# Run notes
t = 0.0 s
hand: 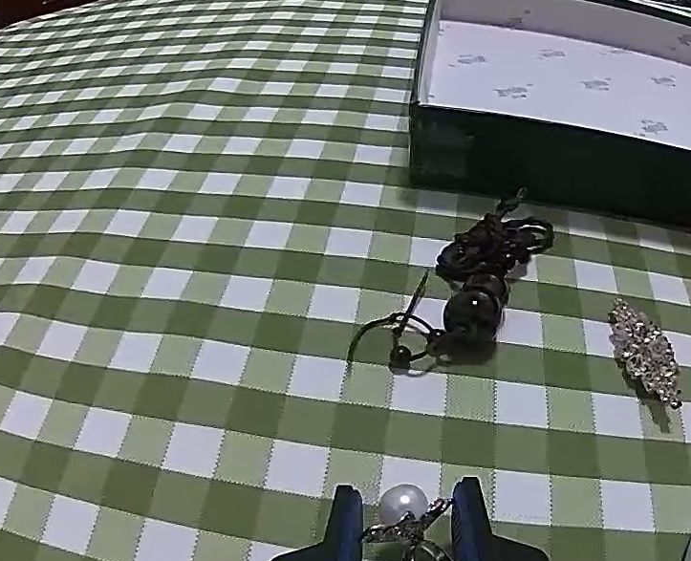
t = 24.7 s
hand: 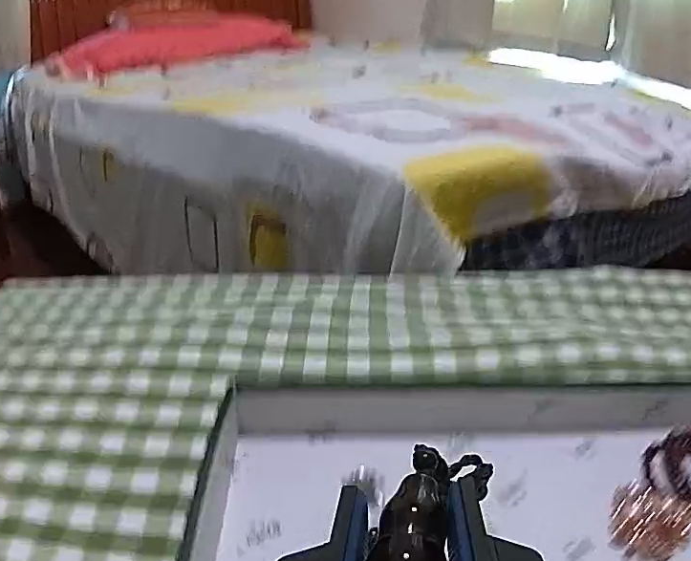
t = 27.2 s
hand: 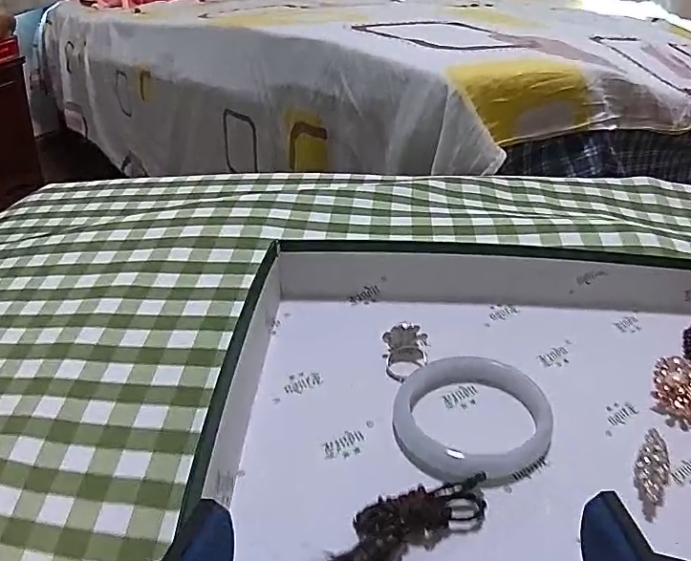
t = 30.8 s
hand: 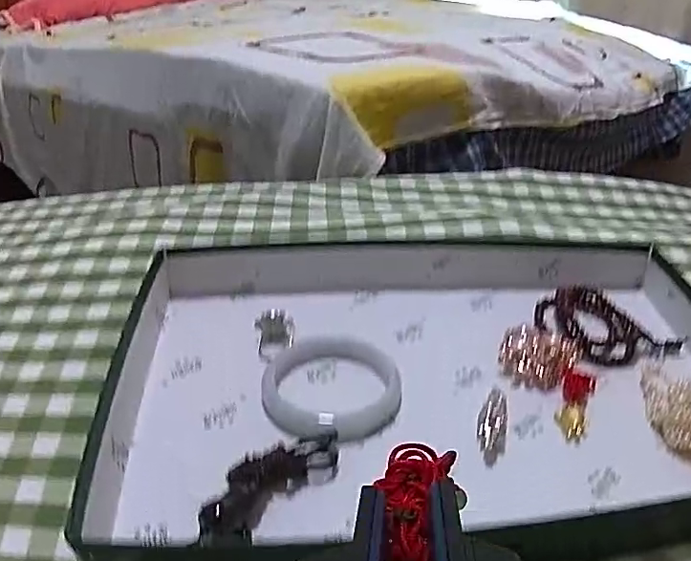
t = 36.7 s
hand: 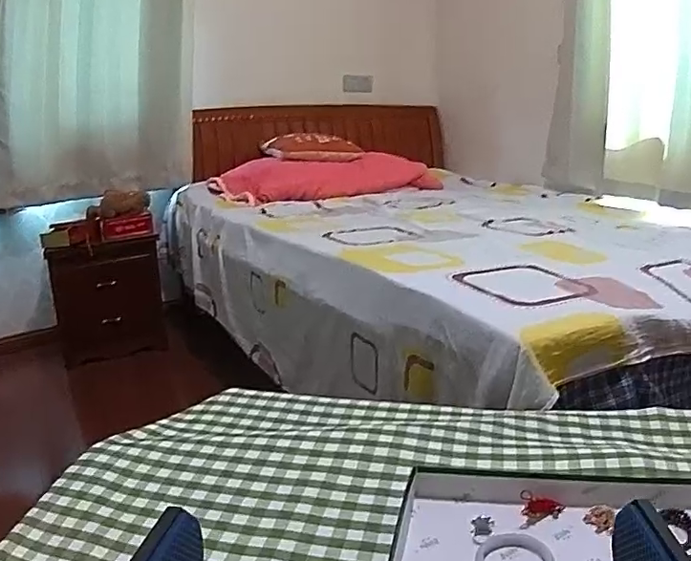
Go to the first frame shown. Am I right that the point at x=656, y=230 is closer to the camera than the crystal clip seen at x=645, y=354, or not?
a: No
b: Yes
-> a
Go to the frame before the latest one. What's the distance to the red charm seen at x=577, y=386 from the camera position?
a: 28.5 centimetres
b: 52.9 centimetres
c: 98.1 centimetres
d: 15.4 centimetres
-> a
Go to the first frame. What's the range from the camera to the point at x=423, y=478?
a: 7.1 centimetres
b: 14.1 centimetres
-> b
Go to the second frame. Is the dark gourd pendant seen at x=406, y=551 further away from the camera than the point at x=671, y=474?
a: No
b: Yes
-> a
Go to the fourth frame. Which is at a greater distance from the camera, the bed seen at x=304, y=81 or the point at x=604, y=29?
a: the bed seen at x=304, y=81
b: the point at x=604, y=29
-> b
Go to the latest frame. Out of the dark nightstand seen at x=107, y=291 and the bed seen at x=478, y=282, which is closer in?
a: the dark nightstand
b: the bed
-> b
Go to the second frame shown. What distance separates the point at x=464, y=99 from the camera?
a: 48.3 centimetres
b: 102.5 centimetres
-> b
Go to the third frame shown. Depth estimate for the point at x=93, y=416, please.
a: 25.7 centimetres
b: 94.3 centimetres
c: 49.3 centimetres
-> a
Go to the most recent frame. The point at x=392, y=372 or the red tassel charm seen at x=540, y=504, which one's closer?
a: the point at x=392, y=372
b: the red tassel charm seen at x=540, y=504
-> b
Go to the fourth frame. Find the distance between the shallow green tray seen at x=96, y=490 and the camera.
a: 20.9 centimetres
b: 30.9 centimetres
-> a
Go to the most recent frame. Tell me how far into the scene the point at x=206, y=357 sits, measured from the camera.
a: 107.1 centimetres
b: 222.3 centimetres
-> b
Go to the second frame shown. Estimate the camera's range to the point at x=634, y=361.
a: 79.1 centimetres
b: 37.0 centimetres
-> b
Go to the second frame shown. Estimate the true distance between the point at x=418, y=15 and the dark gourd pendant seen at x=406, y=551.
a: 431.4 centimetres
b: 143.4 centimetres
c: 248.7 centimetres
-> c
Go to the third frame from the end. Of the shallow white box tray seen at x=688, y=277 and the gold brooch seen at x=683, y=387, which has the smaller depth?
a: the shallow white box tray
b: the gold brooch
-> b
